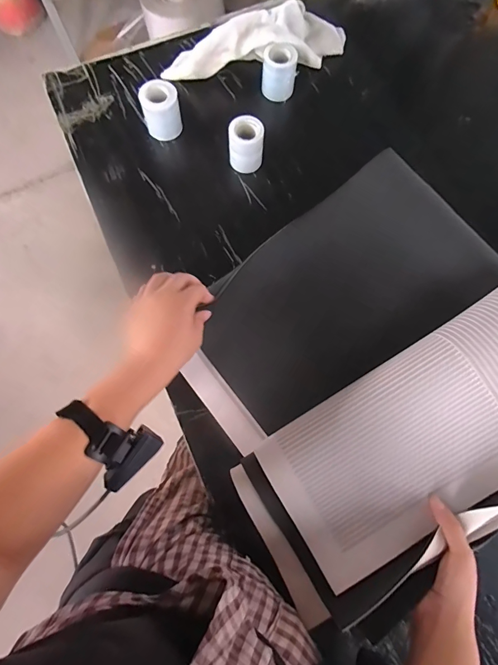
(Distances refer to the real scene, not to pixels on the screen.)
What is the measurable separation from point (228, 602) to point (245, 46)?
761 millimetres

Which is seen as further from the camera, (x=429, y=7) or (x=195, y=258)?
(x=429, y=7)

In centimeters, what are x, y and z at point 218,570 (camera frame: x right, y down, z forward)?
(-2.6, 19.8, 30.9)

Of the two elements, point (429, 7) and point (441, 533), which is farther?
point (429, 7)

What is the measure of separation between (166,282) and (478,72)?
717 mm

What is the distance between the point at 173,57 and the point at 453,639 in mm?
917

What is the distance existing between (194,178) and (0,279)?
1268 millimetres

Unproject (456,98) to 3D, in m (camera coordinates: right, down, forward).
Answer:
(0.377, -0.424, 0.675)

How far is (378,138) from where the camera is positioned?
0.65 meters

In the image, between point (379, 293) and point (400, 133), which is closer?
point (379, 293)

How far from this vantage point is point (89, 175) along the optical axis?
61.0cm

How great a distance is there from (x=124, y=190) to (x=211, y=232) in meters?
0.16

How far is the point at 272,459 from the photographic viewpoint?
0.44 meters

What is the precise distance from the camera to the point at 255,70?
26.57 inches

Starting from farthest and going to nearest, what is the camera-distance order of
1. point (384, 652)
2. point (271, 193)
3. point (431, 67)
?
point (431, 67) → point (271, 193) → point (384, 652)

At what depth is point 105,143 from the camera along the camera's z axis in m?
0.63

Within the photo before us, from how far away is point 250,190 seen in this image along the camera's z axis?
620mm

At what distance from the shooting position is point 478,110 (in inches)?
26.24

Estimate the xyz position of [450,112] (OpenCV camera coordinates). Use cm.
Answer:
(36.1, -39.4, 66.8)

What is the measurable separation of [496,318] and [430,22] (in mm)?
636

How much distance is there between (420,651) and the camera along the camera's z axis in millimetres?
354

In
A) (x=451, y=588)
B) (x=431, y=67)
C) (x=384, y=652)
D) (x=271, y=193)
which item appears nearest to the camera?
(x=451, y=588)

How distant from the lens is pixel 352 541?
16.23 inches
